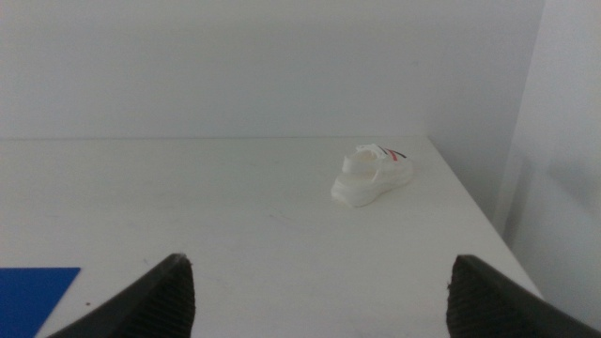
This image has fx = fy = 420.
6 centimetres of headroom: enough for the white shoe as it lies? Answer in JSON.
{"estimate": true}
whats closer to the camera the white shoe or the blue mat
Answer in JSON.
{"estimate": "blue mat"}
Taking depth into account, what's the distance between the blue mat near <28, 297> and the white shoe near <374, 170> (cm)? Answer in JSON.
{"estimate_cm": 34.9}
